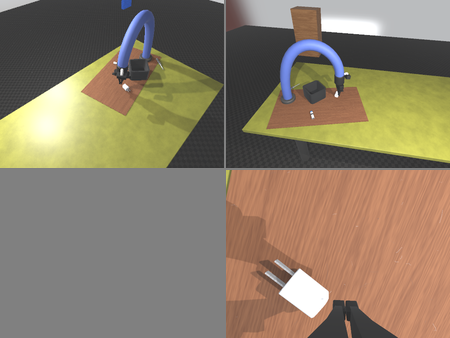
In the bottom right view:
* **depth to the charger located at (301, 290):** 0.128 meters
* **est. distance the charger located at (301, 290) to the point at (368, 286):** 0.065 meters
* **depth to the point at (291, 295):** 0.127 meters
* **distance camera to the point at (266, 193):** 0.142 meters
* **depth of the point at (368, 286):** 0.158 meters
